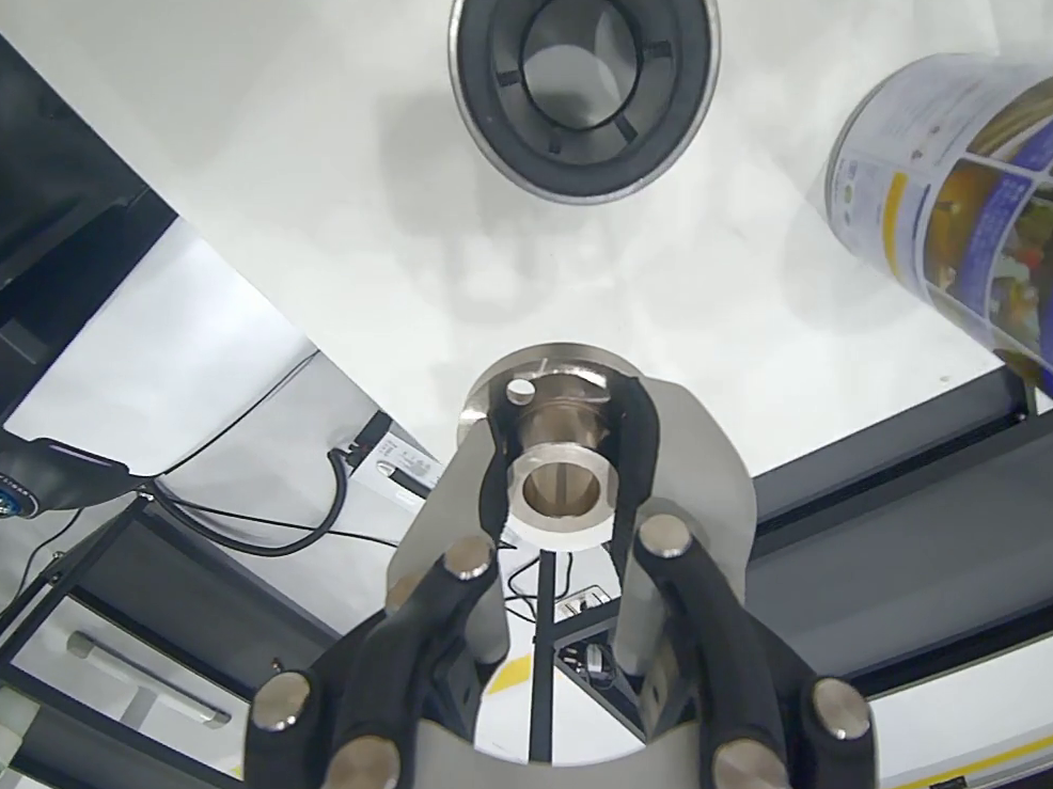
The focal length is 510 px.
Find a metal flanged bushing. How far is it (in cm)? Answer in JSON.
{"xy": [582, 25], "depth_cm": 14.4}
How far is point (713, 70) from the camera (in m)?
0.09
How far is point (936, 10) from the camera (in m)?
0.14
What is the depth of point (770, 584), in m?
0.58
